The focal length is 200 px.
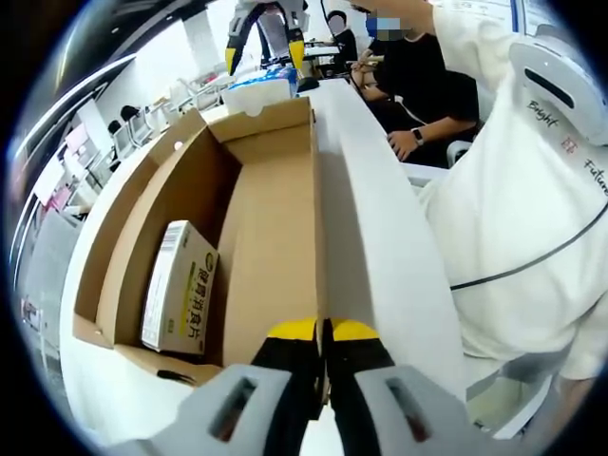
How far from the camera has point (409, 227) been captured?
200 millimetres

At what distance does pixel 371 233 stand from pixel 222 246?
165mm

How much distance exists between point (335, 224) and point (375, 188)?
73 mm

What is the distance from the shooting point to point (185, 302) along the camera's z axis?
0.437ft

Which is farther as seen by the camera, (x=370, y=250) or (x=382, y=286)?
(x=370, y=250)

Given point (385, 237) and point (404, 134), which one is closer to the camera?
point (385, 237)

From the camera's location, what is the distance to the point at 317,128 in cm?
34.0

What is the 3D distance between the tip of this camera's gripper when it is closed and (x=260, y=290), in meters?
0.07

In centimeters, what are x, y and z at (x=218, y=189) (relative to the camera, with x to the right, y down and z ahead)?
(-13.9, -6.0, 25.4)

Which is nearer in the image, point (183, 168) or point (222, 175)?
point (183, 168)

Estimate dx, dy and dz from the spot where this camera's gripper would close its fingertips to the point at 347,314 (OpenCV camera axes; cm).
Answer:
(2.8, 2.1, 3.7)

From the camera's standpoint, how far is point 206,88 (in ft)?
4.91

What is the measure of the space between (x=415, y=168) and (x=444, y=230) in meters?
0.22

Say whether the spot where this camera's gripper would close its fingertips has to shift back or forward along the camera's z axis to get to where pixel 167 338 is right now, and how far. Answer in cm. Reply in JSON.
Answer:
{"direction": "back", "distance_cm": 2.4}

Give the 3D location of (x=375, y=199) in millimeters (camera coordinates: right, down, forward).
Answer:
(69, -39, 227)

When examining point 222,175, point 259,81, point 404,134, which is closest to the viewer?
point 259,81

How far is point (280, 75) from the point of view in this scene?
0.21 metres

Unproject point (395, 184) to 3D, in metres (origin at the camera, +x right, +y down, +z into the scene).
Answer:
(0.099, -0.060, 0.236)

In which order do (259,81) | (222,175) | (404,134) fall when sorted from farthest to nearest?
(404,134)
(222,175)
(259,81)

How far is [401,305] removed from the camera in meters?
0.16

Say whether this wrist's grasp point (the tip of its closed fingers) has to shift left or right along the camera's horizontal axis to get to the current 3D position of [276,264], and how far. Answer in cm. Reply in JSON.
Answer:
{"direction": "left", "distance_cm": 3.6}

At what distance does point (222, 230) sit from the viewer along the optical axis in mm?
222

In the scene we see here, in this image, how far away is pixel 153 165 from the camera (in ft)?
0.81

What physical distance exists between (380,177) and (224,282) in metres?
0.22

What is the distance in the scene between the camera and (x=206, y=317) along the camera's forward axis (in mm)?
158

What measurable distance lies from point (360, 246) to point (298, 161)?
15.0cm

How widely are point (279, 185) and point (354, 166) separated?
0.348 ft
